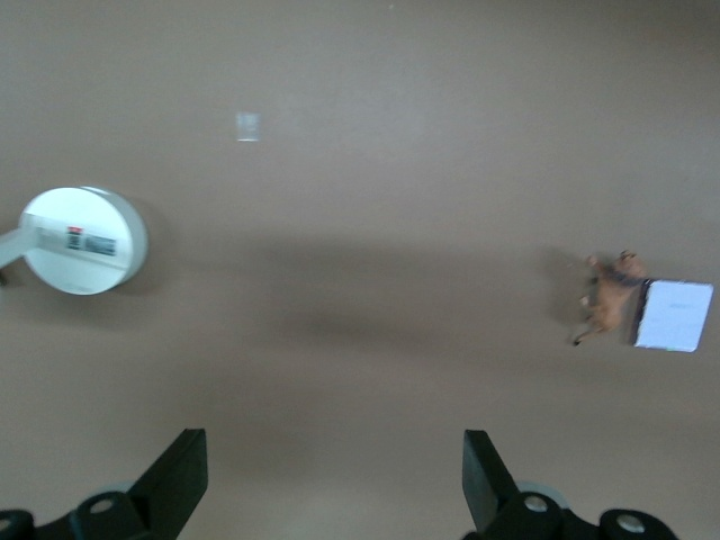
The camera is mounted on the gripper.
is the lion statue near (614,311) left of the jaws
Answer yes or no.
no
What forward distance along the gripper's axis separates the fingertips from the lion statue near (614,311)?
0.326 metres or so.
